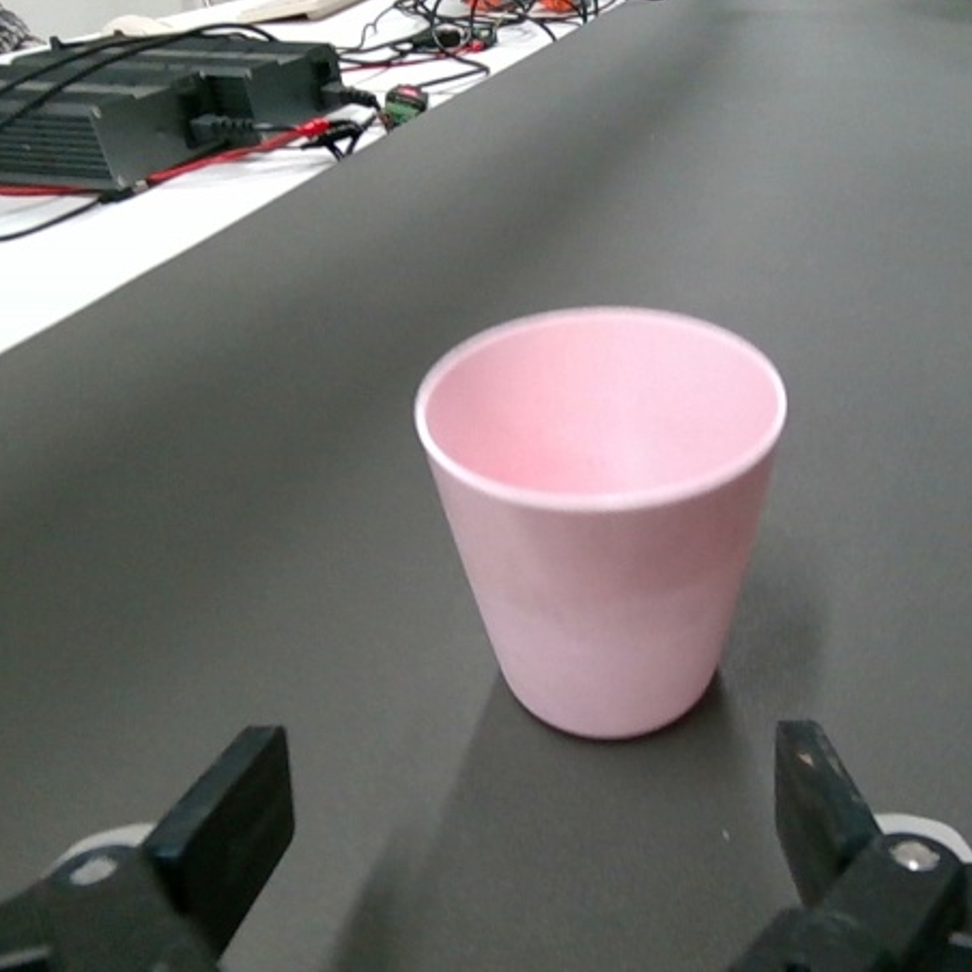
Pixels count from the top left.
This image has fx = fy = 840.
Give me the in-plane correction for aiming the gripper at the pale pink cup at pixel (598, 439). Report lengths in mm. Use a full sentence. -> The in-plane displacement between the gripper axis and the pale pink cup amounts to 13 mm to the right and 64 mm up.
In the direction the gripper is pointing, how far off is the pale pink cup? Report lengths in mm. Use a full sentence. -> In the gripper's forward direction, the gap from the tips to the pale pink cup measures 57 mm.
